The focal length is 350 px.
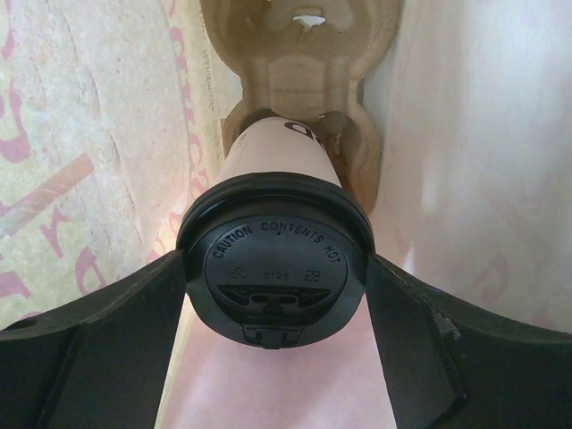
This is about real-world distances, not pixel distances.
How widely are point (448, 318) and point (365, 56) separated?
175 mm

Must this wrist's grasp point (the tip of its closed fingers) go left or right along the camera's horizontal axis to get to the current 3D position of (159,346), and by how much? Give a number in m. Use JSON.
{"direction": "left", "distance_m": 0.038}

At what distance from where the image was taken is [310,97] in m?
0.22

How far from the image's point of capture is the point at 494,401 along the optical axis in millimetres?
62

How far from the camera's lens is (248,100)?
0.741ft

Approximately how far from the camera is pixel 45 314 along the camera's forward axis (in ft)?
0.27

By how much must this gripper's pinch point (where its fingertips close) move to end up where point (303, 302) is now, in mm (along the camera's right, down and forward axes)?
(12, 19, 2)

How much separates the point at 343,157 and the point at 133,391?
193mm

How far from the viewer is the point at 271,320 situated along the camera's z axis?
0.16m

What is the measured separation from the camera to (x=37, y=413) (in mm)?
61

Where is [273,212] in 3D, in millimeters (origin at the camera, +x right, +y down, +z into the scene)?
(-2, -2, 130)

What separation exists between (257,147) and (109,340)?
115 mm

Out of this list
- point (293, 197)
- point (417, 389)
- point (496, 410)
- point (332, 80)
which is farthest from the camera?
point (332, 80)

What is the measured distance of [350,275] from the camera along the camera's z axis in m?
0.14

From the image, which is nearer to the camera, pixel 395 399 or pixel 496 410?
pixel 496 410

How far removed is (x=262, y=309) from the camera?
0.15 m

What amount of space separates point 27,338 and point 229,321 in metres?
0.10

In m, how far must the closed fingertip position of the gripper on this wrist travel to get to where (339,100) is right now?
0.13

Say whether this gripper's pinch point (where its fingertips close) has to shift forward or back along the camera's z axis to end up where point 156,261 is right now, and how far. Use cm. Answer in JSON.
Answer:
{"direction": "back", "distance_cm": 2.1}

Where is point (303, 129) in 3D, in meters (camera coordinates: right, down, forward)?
(0.014, -0.052, 0.208)

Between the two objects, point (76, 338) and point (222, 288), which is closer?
point (76, 338)

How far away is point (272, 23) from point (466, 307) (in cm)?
18.5

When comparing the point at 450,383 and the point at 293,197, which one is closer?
the point at 450,383

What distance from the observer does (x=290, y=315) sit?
15.5 cm

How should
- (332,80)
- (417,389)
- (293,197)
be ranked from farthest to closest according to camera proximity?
(332,80), (293,197), (417,389)

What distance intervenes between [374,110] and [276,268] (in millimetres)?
144

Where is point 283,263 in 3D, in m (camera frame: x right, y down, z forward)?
(0.002, 0.018, 0.140)
